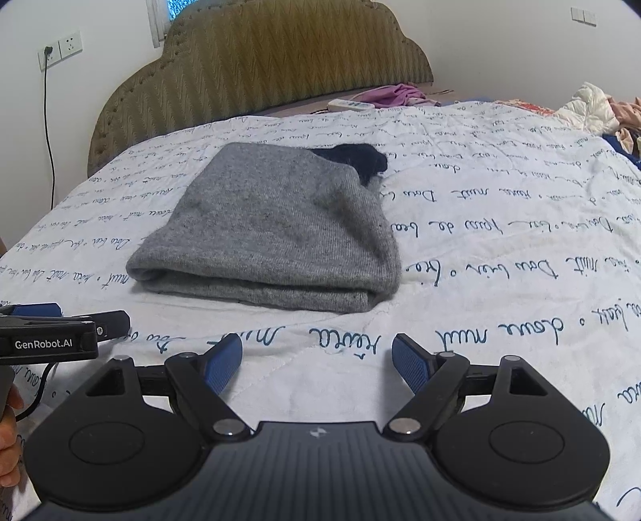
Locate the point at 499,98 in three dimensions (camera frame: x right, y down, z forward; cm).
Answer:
(118.0, -109.2, 144.7)

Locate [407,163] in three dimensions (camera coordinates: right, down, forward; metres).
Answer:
(0.122, -0.140, 0.375)

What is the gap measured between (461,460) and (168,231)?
246 mm

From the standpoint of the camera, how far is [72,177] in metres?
0.765

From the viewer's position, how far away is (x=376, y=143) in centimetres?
46.2

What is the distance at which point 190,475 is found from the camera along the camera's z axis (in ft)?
0.132

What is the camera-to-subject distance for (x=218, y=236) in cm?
23.1

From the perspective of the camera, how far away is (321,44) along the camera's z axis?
3.708 feet

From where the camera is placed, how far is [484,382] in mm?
82

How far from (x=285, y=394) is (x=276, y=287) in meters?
0.076

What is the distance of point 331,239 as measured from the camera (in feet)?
0.719

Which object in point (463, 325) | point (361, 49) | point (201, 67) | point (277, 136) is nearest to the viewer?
point (463, 325)

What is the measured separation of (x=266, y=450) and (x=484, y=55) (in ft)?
7.232

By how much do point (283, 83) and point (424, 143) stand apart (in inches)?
37.88

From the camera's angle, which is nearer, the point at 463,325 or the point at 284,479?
the point at 284,479

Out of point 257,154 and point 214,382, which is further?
point 257,154

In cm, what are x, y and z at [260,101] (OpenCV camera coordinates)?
(-23.7, -69.5, 110.2)

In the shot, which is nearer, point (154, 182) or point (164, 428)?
point (164, 428)

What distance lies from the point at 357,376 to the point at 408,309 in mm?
59

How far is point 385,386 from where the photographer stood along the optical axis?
143 mm

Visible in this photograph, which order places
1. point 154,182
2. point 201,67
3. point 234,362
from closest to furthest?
point 234,362, point 154,182, point 201,67

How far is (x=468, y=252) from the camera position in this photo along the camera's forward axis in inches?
8.67

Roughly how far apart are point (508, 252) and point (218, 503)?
0.837 feet
